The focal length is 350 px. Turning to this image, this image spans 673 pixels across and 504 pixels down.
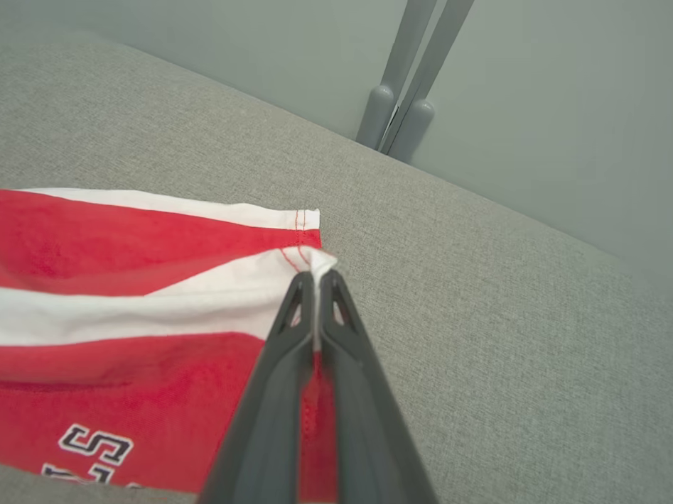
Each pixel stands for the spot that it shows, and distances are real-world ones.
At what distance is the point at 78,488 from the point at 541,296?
32.9 cm

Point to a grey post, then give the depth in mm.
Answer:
(433, 62), 526 mm

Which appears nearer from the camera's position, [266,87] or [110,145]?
[110,145]

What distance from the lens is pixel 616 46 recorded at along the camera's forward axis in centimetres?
43.0

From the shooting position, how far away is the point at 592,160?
549 mm

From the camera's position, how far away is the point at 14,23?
1.043 feet

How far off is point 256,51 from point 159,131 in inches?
15.80

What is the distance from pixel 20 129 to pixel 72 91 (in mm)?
58

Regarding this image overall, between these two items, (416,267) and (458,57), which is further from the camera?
(458,57)

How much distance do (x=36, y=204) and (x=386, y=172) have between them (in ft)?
0.901

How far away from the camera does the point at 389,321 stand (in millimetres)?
242

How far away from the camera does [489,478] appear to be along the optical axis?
212mm

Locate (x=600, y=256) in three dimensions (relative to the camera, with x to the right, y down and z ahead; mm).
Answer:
(239, 4, 335)

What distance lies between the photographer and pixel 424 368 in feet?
0.762

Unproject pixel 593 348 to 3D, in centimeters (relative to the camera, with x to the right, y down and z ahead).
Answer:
(19.1, 7.3, 27.5)

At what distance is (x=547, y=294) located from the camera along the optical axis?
11.47 inches

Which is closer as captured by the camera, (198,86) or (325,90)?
(198,86)

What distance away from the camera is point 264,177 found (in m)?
0.281

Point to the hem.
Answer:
(320, 261)
